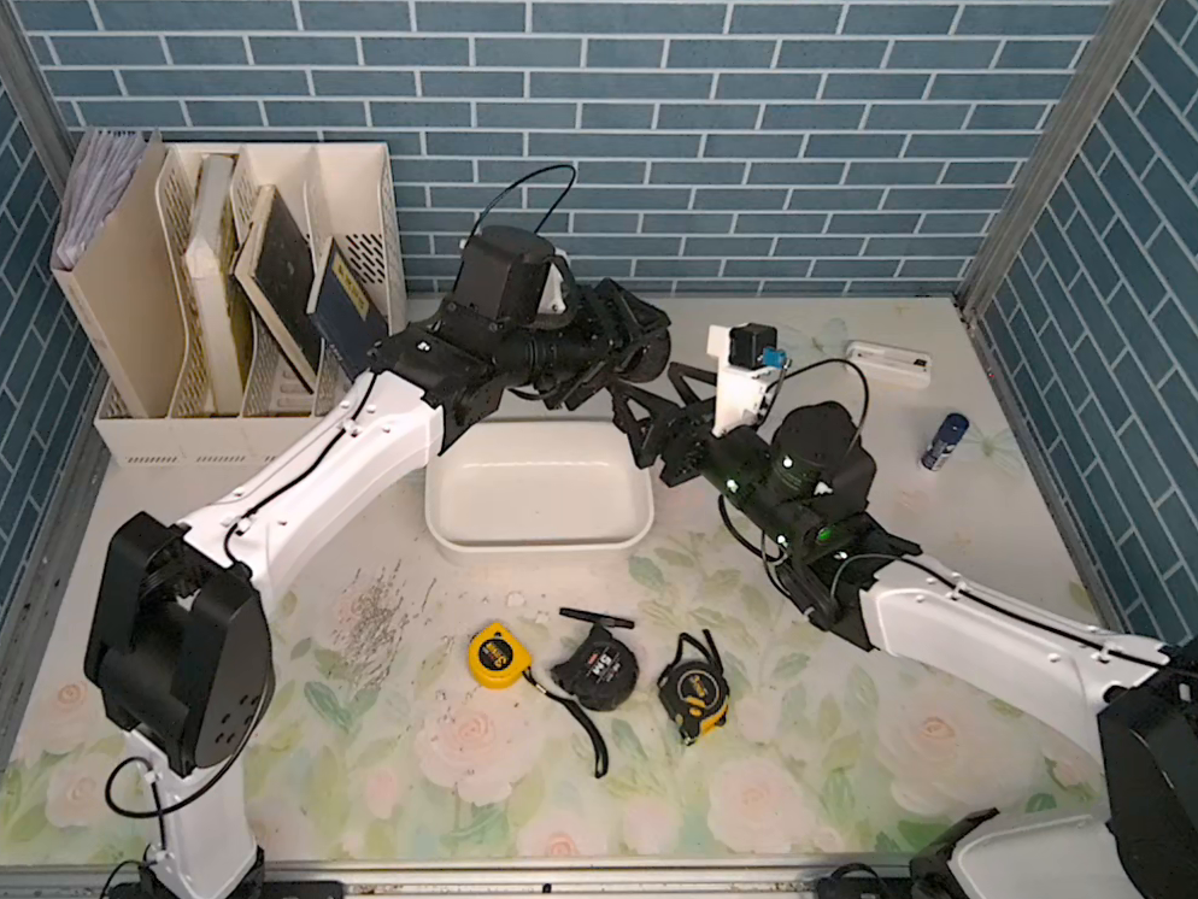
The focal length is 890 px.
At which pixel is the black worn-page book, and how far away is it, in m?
(272, 272), 1.004 m
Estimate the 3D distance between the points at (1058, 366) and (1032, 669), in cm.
72.2
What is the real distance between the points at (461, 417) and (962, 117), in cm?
79.7
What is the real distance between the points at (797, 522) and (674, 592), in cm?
31.1
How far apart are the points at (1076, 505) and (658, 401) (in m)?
0.669
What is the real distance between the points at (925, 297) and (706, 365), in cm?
37.3
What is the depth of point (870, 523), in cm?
68.4
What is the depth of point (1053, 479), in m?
1.109
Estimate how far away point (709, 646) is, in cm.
91.6
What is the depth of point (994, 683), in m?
0.540
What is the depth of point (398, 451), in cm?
56.8
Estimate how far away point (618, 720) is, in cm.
86.9
